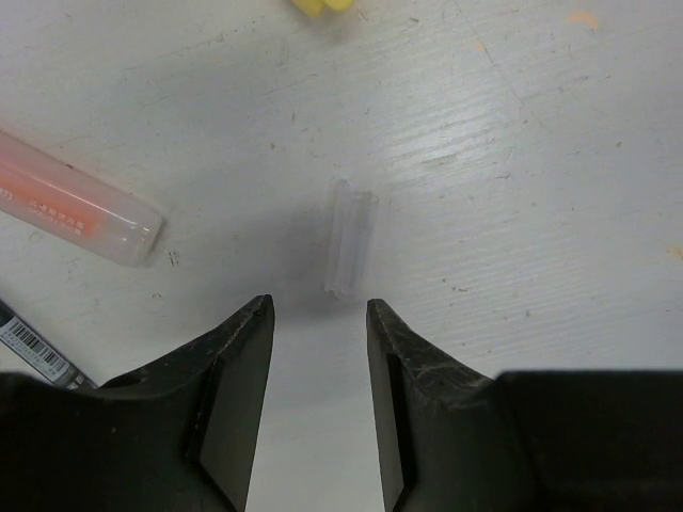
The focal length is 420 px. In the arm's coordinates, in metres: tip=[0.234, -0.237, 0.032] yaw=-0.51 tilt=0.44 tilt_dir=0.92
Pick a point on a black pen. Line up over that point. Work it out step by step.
Black pen: pixel (27, 344)
Spot straight below the gripper: (317, 283)
Offset right in the image ≈ -0.117 m
Offset up in the image ≈ -0.022 m
Image right, in the arm's axes = (cos(yaw), sin(yaw)) = (cos(-0.51), sin(-0.51)) = (0.873, -0.488)
Image up, in the arm's axes = (-sin(yaw), cos(yaw)) = (0.488, 0.873)
Move = offset right × image right + offset up × image up = -0.117 × (0.873, -0.488) + (-0.022) × (0.488, 0.873) = (-0.113, 0.038) m
Goal = tip + move = (0.234, -0.237) + (-0.113, 0.038) = (0.121, -0.199) m
Distance to move = √((-0.113)² + 0.038²) = 0.119 m
Lined up before the move (within 0.02 m)? 0.119 ≥ 0.02, so no
